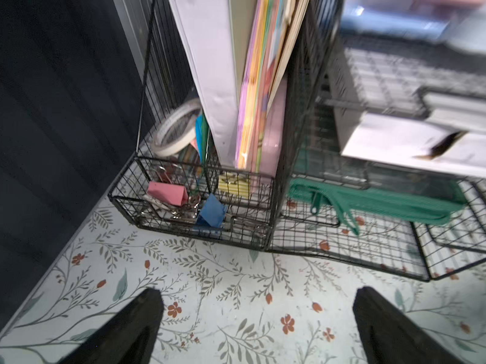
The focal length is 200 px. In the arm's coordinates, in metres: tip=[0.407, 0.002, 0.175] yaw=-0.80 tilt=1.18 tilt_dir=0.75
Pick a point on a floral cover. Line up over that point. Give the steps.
Floral cover: at (232, 284)
Where the gripper would land: (247, 337)
Offset right in the picture ≈ -0.021 m
Offset up in the picture ≈ 0.049 m
Picture right, in the arm's axes = (cos(yaw), sin(yaw)) = (cos(-0.80), sin(-0.80)) = (0.697, -0.717)
Picture up, in the arm's axes = (-sin(yaw), cos(yaw)) = (0.717, 0.697)
Move = offset right × picture right + offset up × picture up = -0.021 × (0.697, -0.717) + 0.049 × (0.717, 0.697) = (0.020, 0.049) m
Target = tip + move = (0.407, 0.002) + (0.020, 0.049) = (0.427, 0.051) m
Distance to move = √(0.020² + 0.049²) = 0.053 m
Lined up before moving (within 0.02 m)? 0.053 ≥ 0.02, so no
